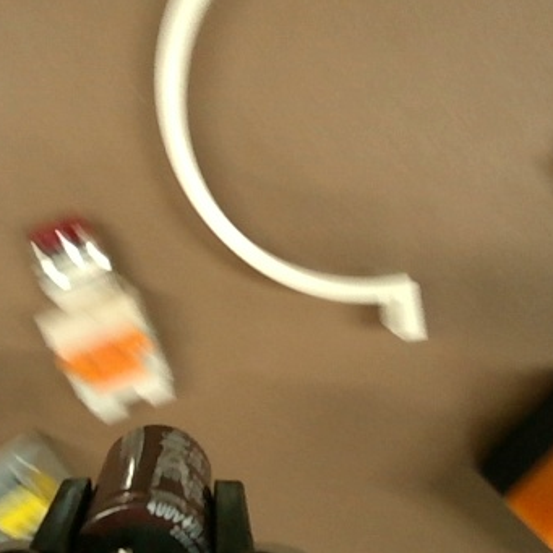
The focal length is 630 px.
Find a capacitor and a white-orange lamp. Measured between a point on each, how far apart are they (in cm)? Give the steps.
Capacitor: at (146, 524), depth: about 12.4 cm
White-orange lamp: at (102, 342), depth: about 24.8 cm
Offset across the image: about 3.8 cm
Depth offset = 24.8 - 12.4 = 12.4 cm
Total distance = sqrt(offset across the image^2 + depth offset^2) = sqrt(3.8^2 + 12.4^2) = 13.0 cm
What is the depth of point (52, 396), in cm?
28.0
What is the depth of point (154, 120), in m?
0.257
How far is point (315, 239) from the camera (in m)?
0.267
